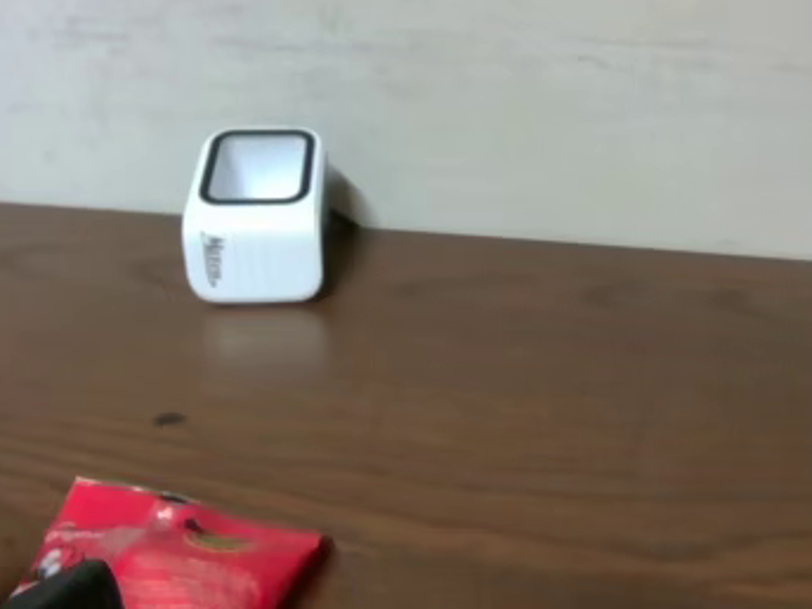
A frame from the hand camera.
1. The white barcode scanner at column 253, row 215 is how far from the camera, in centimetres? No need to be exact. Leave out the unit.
48
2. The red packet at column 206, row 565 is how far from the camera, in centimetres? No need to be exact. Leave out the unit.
27
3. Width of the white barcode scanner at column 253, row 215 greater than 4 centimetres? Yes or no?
Yes
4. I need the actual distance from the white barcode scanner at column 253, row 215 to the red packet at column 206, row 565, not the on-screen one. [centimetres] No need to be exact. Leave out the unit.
27
